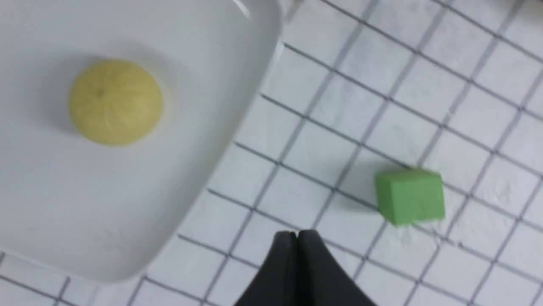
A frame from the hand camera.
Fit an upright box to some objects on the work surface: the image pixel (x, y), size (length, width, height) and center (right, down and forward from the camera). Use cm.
- green cube: [407, 196]; [3.7, 3.3, 3.6]; [9.5, 2.8, 27.2] cm

